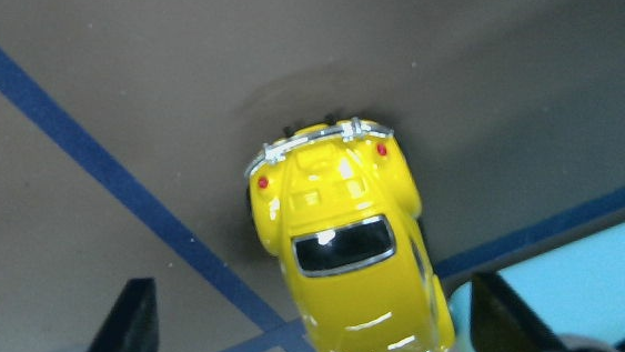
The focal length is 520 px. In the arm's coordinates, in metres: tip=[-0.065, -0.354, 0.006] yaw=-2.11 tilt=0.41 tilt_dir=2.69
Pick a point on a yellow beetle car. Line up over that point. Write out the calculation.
Yellow beetle car: pixel (334, 199)
Spot straight below the gripper: (309, 285)
Error right in the image ≈ 0.005 m
Error up in the image ≈ 0.040 m
Image right, in the arm's axes = (cos(yaw), sin(yaw)) = (cos(-2.11), sin(-2.11)) = (-0.513, -0.858)
Image up, in the arm's axes = (-sin(yaw), cos(yaw)) = (0.858, -0.513)
Move = error right × image right + error up × image up = 0.005 × (-0.513, -0.858) + 0.040 × (0.858, -0.513) = (0.032, -0.025) m
New position = tip + move = (-0.065, -0.354) + (0.032, -0.025) = (-0.033, -0.379) m
Length of the move = √(0.032² + (-0.025)²) = 0.041 m
Lined up before the move (within 0.02 m)? 0.041 ≥ 0.02, so no
